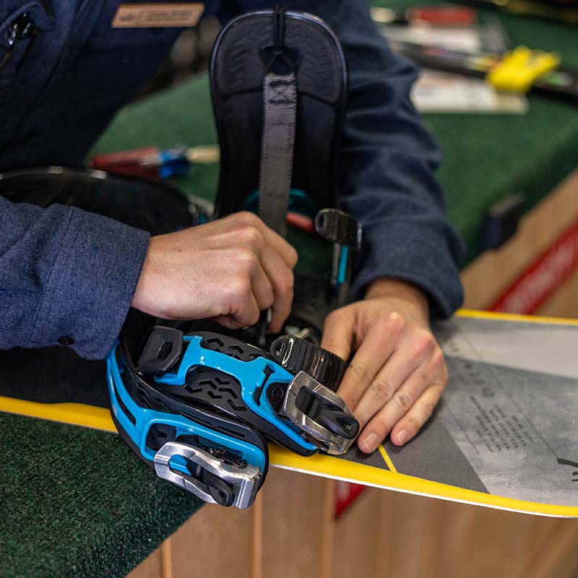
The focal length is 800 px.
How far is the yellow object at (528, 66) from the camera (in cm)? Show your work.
Edge pixels: (495, 89), (544, 51)
True span ≈ 10.2 cm
Span in pixels = sqrt((544 - 495)^2 + (89 - 51)^2) = 62 px
Distance from the camera = focal length * true span / span in pixels = 800 * 10.2 / 62 = 131.6 cm
